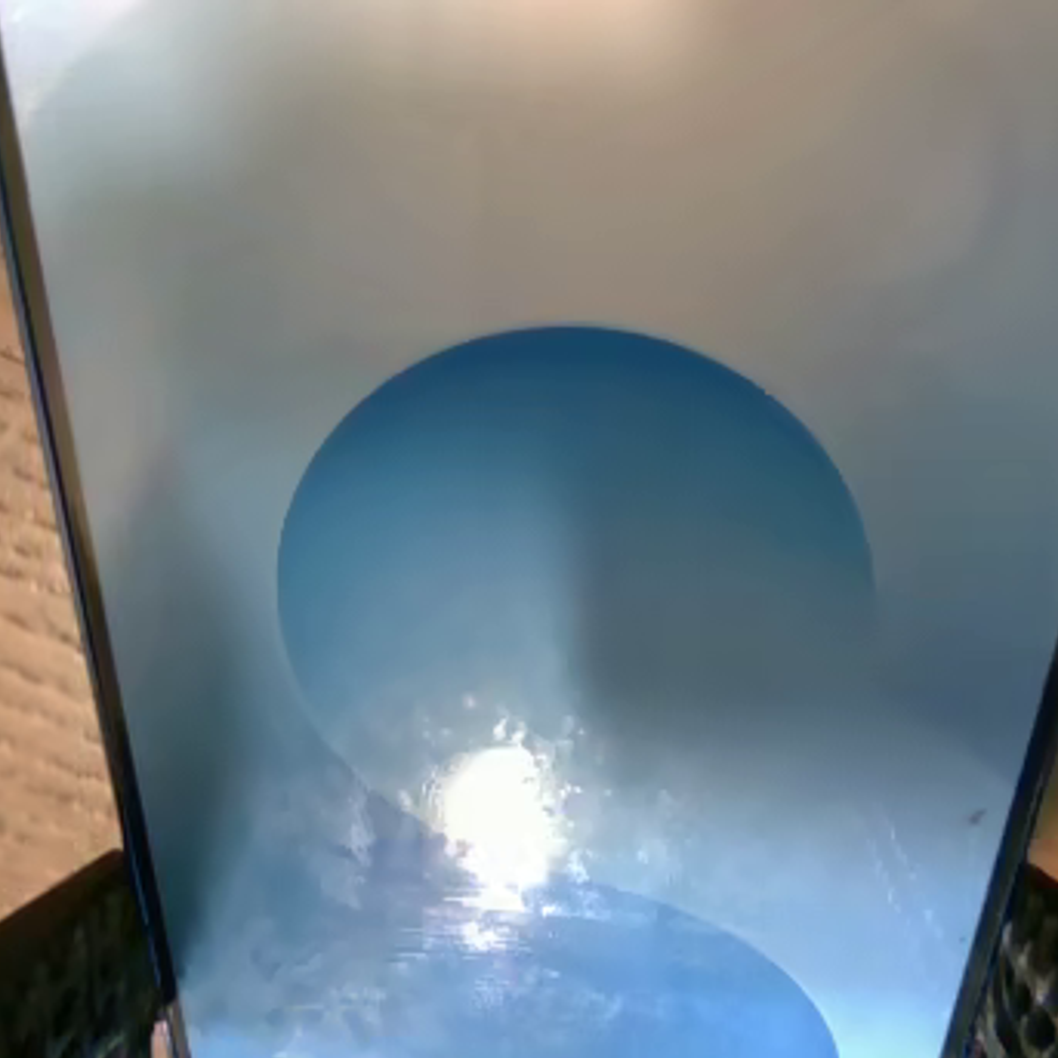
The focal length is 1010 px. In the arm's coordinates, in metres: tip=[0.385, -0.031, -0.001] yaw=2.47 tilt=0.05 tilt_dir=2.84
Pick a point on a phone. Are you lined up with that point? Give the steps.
Phone: pixel (606, 322)
Spot straight below the gripper: (565, 911)
Offset right in the picture ≈ 0.003 m
Offset up in the picture ≈ 0.056 m
Picture right, in the arm's axes = (cos(yaw), sin(yaw)) = (cos(2.47), sin(2.47)) = (-0.783, 0.622)
Picture up, in the arm's axes = (-sin(yaw), cos(yaw)) = (-0.622, -0.783)
Move = offset right × picture right + offset up × picture up = 0.003 × (-0.783, 0.622) + 0.056 × (-0.622, -0.783) = (-0.037, -0.042) m
Goal = tip + move = (0.385, -0.031) + (-0.037, -0.042) = (0.348, -0.073) m
Distance to move = √((-0.037)² + (-0.042)²) = 0.056 m
Lined up (within 0.02 m)? 0.056 ≥ 0.02, so no
